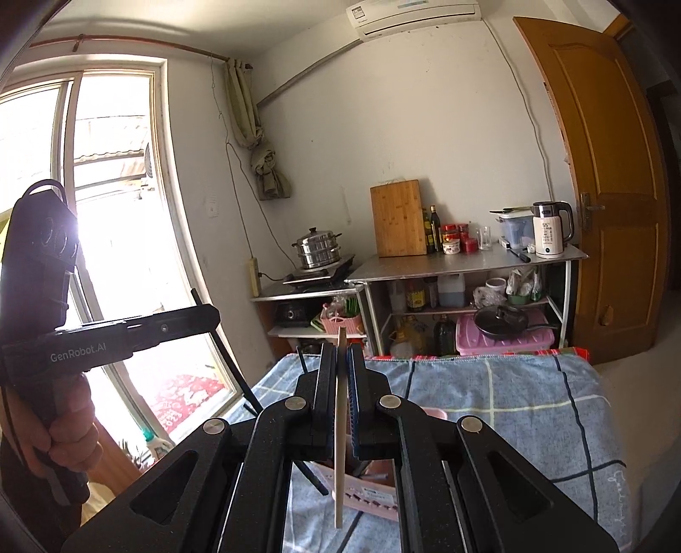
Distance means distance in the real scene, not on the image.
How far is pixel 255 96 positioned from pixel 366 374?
2197 mm

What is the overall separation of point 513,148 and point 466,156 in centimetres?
30.9

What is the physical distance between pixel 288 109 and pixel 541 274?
1972 millimetres

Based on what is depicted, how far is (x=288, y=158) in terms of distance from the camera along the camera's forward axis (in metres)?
1.680

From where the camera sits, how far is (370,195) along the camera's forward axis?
1.570 metres

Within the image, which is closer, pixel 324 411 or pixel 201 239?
pixel 324 411

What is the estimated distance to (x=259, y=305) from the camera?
5.301 feet

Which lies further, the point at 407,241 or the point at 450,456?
the point at 407,241

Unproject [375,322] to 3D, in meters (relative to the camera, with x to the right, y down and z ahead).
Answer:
(0.189, 0.192, 1.345)

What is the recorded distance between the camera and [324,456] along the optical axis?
6.5cm

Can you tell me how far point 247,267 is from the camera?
1555 mm

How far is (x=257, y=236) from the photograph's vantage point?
64.46 inches

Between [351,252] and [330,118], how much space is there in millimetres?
935

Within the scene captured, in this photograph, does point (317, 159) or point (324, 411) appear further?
point (317, 159)

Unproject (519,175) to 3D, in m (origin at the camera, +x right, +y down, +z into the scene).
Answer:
(1.036, -0.634, 1.136)

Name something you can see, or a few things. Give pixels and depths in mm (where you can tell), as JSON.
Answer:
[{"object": "pale wooden chopstick", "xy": [339, 434]}, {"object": "pink utensil holder", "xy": [375, 496], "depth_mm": 227}]

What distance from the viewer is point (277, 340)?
5.605ft

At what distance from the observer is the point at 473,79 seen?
1.030 metres
